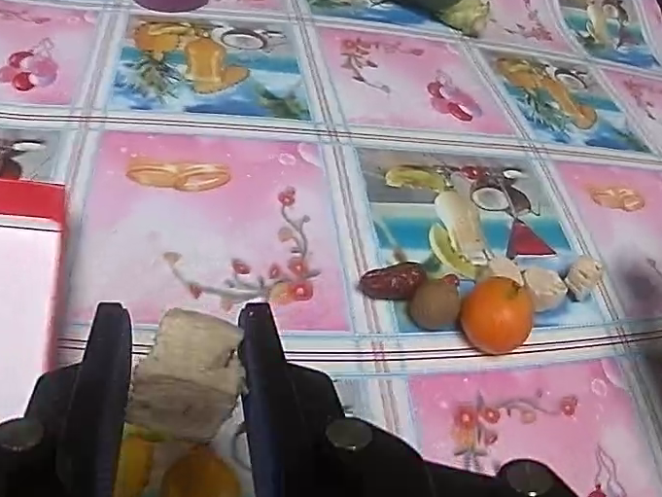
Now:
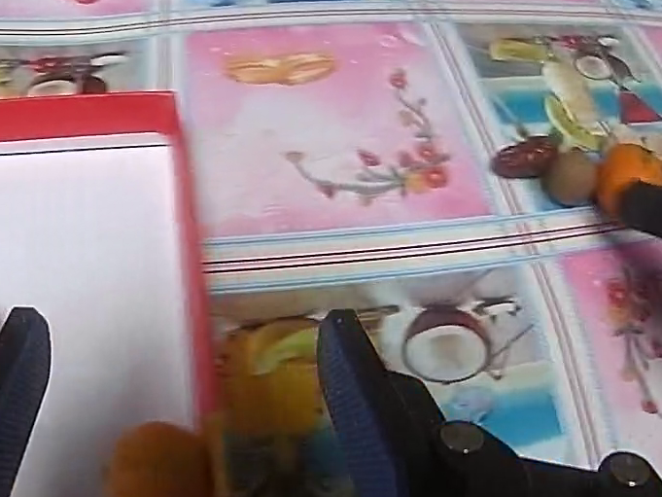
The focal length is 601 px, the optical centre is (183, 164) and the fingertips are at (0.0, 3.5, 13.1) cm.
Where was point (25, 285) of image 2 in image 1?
out of view
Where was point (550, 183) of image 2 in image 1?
[413, 307]
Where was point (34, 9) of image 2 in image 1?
out of view
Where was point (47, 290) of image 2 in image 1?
out of view
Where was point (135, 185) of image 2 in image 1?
[21, 263]
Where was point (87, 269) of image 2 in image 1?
out of view
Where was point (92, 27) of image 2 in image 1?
[21, 113]
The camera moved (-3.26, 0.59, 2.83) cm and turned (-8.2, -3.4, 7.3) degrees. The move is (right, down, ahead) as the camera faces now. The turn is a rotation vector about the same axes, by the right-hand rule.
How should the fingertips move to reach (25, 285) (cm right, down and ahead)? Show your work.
In image 1: out of view, so can't triangulate
Depth by eye: about 20.4 cm
Right of the camera: about -5.6 cm
Down from the camera: about 4.2 cm
Offset = (right, down, depth) - fingertips = (-5.6, 4.2, 20.4) - (0.0, 3.5, 13.1) = (-5.6, 0.7, 7.3) cm
If I closed now, would that point be between the fingertips? no
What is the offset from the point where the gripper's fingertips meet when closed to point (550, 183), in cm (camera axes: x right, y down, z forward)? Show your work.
In image 1: (413, 307)
Lens distortion: too large to triangulate
Depth by eye: about 21.7 cm
Right of the camera: about 15.3 cm
Down from the camera: about 0.8 cm
Offset = (right, down, depth) - fingertips = (15.3, 0.8, 21.7) - (0.0, 3.5, 13.1) = (15.3, -2.7, 8.6) cm
If I closed now, would that point be between the fingertips? no
